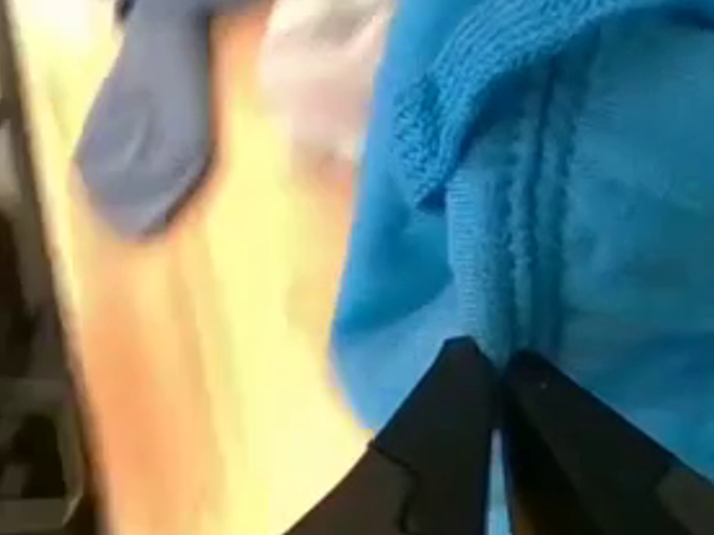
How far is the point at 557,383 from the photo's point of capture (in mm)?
91

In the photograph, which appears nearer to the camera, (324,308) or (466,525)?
(466,525)

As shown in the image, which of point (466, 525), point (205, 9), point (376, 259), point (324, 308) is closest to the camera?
point (466, 525)

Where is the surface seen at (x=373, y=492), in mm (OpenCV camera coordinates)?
(1, 18, 67)

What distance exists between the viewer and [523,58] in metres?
0.103

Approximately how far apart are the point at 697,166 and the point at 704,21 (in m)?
0.021

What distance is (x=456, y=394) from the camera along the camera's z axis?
8.7 centimetres

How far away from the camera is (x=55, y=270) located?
1.113 feet

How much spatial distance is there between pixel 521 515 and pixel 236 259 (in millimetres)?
196

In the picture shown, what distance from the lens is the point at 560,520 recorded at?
0.075m

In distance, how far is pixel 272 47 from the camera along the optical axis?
0.765 ft

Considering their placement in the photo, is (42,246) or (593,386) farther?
(42,246)

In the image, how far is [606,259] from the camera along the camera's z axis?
10.4 cm

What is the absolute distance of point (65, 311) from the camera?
0.329m

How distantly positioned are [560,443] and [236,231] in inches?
8.32

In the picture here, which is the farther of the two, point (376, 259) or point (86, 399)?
point (86, 399)

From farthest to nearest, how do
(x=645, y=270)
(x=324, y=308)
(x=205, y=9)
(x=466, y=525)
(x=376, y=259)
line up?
(x=205, y=9) > (x=324, y=308) > (x=376, y=259) > (x=645, y=270) > (x=466, y=525)

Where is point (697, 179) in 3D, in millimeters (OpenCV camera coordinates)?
(43, -11, 104)

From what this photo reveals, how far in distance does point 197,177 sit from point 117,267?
0.051m

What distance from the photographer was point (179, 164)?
11.51 inches

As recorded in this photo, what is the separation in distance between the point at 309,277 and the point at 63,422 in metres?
0.105

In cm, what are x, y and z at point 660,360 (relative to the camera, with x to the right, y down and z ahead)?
(4.0, 1.2, 10.8)

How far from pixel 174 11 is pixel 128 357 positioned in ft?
0.407
